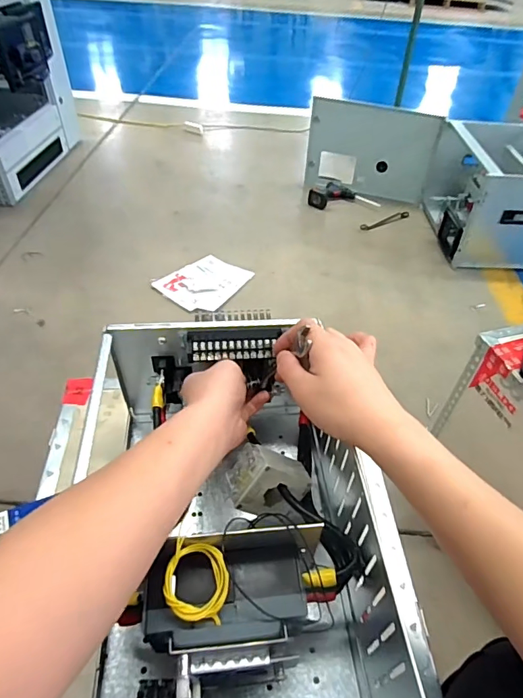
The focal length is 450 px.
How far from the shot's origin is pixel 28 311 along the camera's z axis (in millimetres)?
1471

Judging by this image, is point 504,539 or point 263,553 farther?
point 263,553

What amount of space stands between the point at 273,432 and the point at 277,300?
98.1cm

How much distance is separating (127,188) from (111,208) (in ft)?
0.661

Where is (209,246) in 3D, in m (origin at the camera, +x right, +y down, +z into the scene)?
(-0.203, -0.400, 1.794)

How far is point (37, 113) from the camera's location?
7.064 ft

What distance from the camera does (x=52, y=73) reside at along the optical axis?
7.091 feet

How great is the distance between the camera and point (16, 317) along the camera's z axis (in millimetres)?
1457

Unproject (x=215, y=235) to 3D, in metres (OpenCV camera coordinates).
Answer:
(-0.185, -0.459, 1.859)

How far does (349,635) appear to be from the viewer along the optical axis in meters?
0.432

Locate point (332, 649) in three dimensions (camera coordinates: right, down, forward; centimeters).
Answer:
(7.0, 29.5, 42.6)

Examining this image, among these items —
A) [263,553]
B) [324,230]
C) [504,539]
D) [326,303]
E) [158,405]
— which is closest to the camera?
[504,539]

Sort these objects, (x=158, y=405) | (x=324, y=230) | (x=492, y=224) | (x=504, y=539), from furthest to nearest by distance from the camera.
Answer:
1. (x=324, y=230)
2. (x=492, y=224)
3. (x=158, y=405)
4. (x=504, y=539)

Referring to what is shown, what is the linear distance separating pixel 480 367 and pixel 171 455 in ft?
2.074

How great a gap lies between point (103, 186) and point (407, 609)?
2.232m

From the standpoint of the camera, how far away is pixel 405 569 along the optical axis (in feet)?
1.599

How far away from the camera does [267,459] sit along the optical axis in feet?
1.495

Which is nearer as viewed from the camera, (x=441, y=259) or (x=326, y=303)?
(x=326, y=303)

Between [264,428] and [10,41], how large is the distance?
5.710ft

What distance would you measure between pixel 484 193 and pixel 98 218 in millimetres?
1537

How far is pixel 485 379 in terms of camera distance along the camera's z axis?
2.554ft

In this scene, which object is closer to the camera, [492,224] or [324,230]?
[492,224]

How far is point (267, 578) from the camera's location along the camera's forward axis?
0.367 meters
